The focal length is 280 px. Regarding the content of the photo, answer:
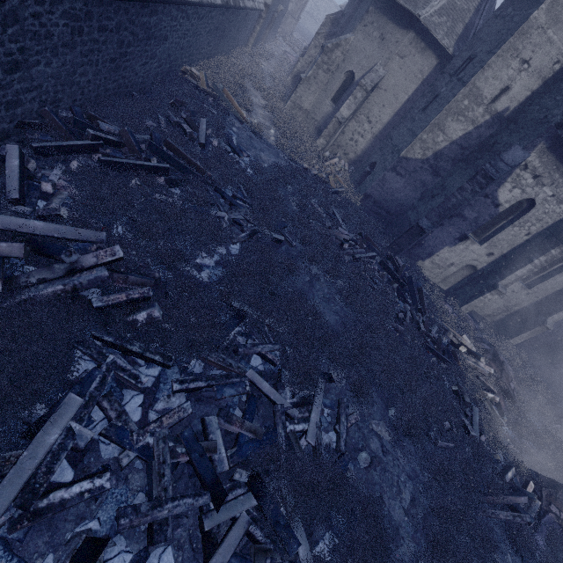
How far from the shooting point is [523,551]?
696 centimetres

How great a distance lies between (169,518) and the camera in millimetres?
3629

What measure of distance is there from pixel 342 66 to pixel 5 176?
17.5m

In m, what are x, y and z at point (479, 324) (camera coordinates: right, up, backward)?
(10.34, -2.22, -14.68)

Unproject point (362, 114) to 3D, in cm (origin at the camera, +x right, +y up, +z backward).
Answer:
(463, 949, -1603)

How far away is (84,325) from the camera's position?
4.36 meters

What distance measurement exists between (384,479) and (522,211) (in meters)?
12.9

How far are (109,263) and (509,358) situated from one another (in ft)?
58.0

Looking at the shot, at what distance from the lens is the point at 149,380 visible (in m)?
4.54

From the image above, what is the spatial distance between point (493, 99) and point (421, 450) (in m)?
13.6

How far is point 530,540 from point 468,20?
20116mm

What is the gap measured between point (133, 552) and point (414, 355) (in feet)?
26.1

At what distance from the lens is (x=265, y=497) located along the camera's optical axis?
4.30 meters

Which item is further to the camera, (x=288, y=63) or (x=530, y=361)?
(x=288, y=63)

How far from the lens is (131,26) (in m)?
7.20

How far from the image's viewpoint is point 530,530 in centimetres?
738

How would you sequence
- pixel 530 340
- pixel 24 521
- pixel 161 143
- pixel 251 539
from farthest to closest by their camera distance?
1. pixel 530 340
2. pixel 161 143
3. pixel 251 539
4. pixel 24 521

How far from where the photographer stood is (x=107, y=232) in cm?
577

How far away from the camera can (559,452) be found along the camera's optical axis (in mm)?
10539

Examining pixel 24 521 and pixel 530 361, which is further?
pixel 530 361

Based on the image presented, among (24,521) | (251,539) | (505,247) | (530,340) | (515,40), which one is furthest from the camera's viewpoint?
(530,340)

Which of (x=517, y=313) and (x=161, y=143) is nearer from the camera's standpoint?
(x=161, y=143)

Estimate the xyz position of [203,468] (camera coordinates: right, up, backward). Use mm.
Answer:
(-1140, -2737, -4121)
